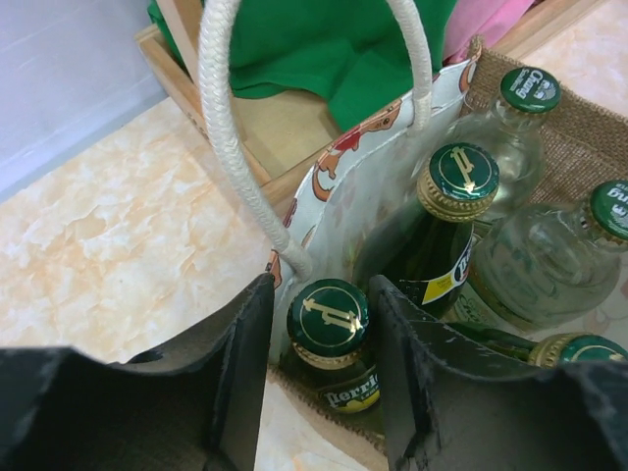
<question>how far till the fingertips are even with the white handle
[cm]</question>
<answer>About 3.3 cm</answer>
<question>What's the sideways correction so the jaws line up with the green Perrier bottle @ (330, 358)? [cm]</question>
<answer>Right: 0.3 cm</answer>
<question>If I'm looking through this camera, how far away is the green Perrier bottle @ (330, 358)? [cm]</question>
<answer>About 11.5 cm</answer>
<question>Relative to my gripper, is the white handle on the left or the right?</question>
<answer>Left</answer>
